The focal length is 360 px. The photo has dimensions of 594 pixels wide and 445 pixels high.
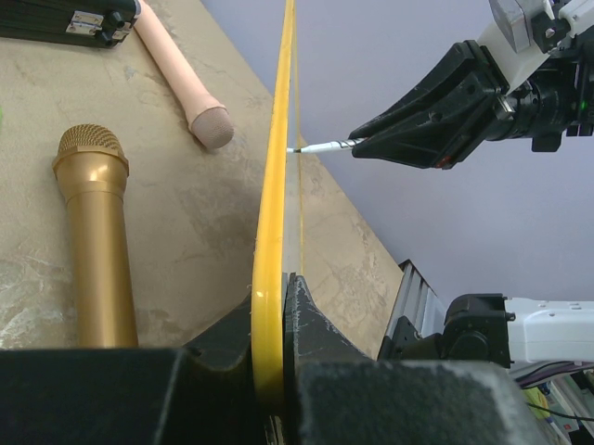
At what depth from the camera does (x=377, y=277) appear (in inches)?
23.56

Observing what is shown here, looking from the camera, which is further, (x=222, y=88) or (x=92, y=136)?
(x=222, y=88)

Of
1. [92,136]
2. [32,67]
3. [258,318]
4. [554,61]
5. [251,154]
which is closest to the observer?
[258,318]

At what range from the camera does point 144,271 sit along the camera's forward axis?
0.926ft

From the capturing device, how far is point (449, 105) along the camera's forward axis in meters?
0.293

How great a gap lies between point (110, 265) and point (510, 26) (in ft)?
1.021

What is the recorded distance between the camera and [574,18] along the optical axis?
23.5 cm

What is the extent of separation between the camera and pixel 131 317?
230 mm

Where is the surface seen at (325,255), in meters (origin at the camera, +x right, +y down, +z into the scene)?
(0.032, 0.042, 0.510)

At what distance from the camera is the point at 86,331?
209mm

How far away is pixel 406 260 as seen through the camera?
741 mm

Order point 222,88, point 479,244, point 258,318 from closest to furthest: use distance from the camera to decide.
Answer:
point 258,318, point 222,88, point 479,244

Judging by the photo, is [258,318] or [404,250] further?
[404,250]

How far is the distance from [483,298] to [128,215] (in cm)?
38.9

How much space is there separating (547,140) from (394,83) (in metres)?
0.372

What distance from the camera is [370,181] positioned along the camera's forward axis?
2.339ft

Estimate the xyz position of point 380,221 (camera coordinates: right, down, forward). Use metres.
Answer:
(0.156, -0.009, 0.732)

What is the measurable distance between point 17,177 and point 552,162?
2.329 feet

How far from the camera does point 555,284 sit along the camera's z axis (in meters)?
0.655

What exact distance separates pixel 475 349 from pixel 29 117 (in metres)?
0.470

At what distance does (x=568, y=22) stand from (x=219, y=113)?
1.055 ft

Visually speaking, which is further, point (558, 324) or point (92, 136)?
point (558, 324)

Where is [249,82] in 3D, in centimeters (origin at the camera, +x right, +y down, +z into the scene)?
(-9.6, -25.6, 64.7)
